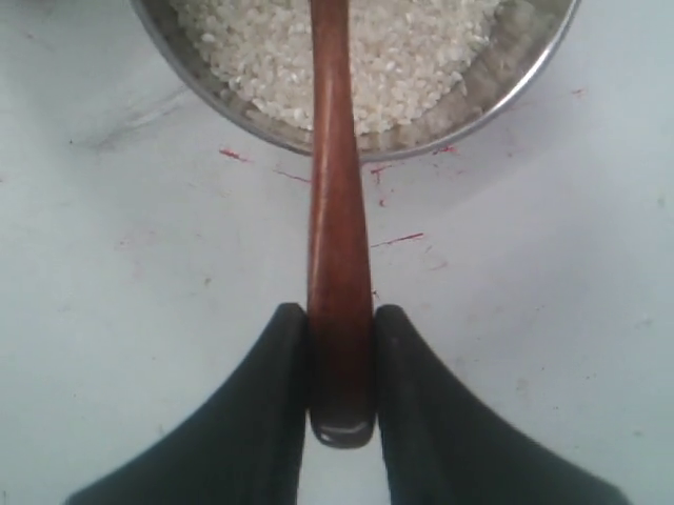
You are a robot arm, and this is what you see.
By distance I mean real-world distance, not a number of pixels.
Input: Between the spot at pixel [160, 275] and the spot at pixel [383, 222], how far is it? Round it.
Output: I get 10 cm.
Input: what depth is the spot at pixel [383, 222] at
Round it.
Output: Approximately 24 cm.
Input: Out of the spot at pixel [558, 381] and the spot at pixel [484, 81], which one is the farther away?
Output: The farther one is the spot at pixel [558, 381].
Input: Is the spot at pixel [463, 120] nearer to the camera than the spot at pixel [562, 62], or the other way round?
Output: Should be the spot at pixel [463, 120].
